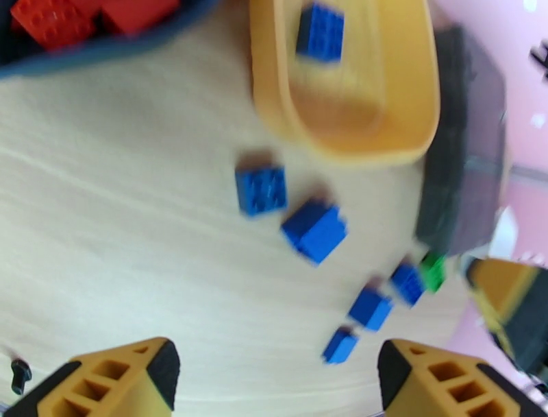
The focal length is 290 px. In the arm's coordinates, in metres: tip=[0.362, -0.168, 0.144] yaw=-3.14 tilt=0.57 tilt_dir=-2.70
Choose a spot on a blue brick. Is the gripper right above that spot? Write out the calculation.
Blue brick: at (320, 36)
Going straight down, the gripper lands at: (186, 241)
Error right in the picture ~ 0.098 m
Error up in the picture ~ 0.156 m
Picture right, in the arm's axes = (cos(yaw), sin(yaw)) = (cos(-3.14), sin(-3.14)) = (-1.000, -0.002)
Picture up, in the arm's axes = (-sin(yaw), cos(yaw)) = (0.002, -1.000)
Move = error right * picture right + error up * picture up = 0.098 * (-1.000, -0.002) + 0.156 * (0.002, -1.000) = (-0.098, -0.156) m
Target = tip + move = (0.362, -0.168) + (-0.098, -0.156) = (0.264, -0.324) m
Distance to move = sqrt((-0.098)**2 + (-0.156)**2) = 0.184 m
Lined up (within 0.02 m)? 0.184 >= 0.02, so no
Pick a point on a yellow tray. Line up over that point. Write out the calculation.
Yellow tray: at (368, 108)
Going straight down, the gripper lands at: (186, 241)
Error right in the picture ~ 0.168 m
Error up in the picture ~ 0.106 m
Picture right, in the arm's axes = (cos(yaw), sin(yaw)) = (cos(-3.14), sin(-3.14)) = (-1.000, -0.002)
Picture up, in the arm's axes = (-sin(yaw), cos(yaw)) = (0.002, -1.000)
Move = error right * picture right + error up * picture up = 0.168 * (-1.000, -0.002) + 0.106 * (0.002, -1.000) = (-0.168, -0.106) m
Target = tip + move = (0.362, -0.168) + (-0.168, -0.106) = (0.194, -0.274) m
Distance to move = sqrt((-0.168)**2 + (-0.106)**2) = 0.199 m
Lined up to begin with (within 0.02 m)? 0.199 >= 0.02, so no
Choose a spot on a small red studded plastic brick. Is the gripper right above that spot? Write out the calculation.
Small red studded plastic brick: at (126, 16)
Going straight down, the gripper lands at: (186, 241)
Error right in the picture ~ -0.046 m
Error up in the picture ~ 0.149 m
Picture right, in the arm's axes = (cos(yaw), sin(yaw)) = (cos(-3.14), sin(-3.14)) = (-1.000, -0.002)
Picture up, in the arm's axes = (-sin(yaw), cos(yaw)) = (0.002, -1.000)
Move = error right * picture right + error up * picture up = -0.046 * (-1.000, -0.002) + 0.149 * (0.002, -1.000) = (0.046, -0.149) m
Target = tip + move = (0.362, -0.168) + (0.046, -0.149) = (0.408, -0.317) m
Distance to move = sqrt(0.046**2 + (-0.149)**2) = 0.156 m
Lined up (within 0.02 m)? 0.156 >= 0.02, so no
